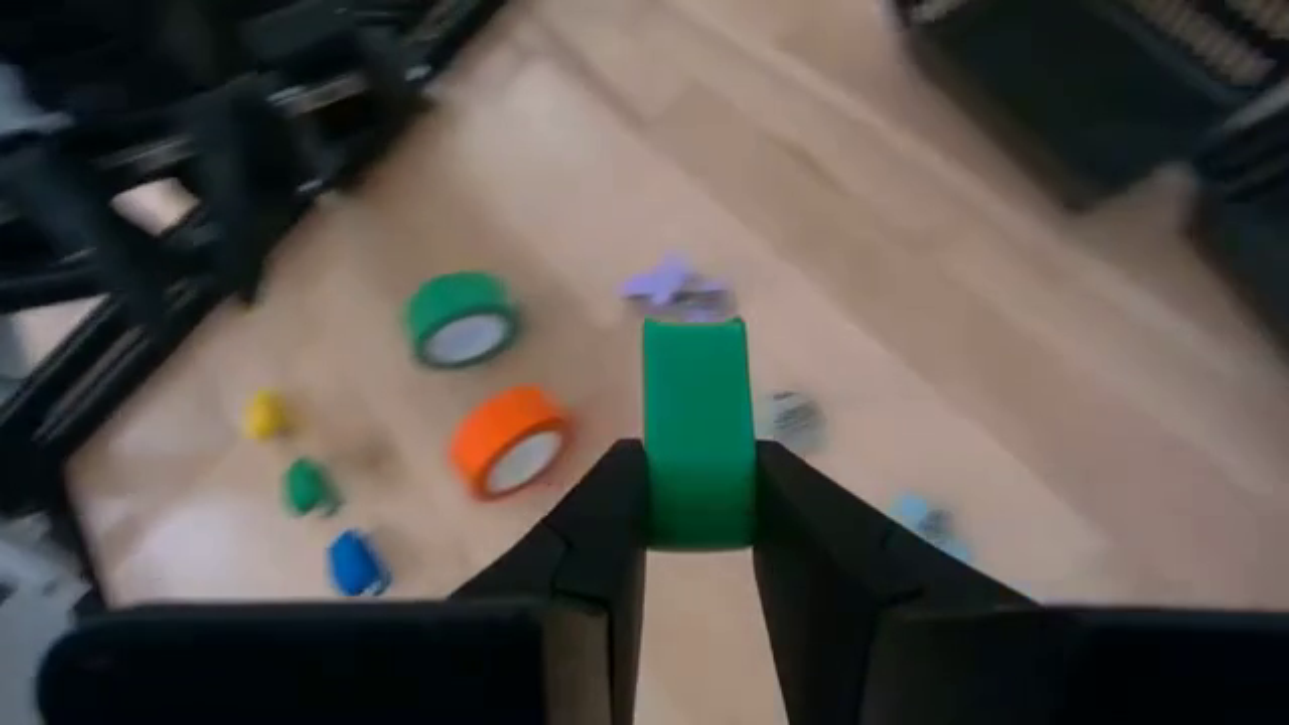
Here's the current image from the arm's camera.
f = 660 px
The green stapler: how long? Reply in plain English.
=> Measured end to end, the green stapler is approximately 3.6 cm.
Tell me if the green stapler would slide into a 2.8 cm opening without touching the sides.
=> Yes
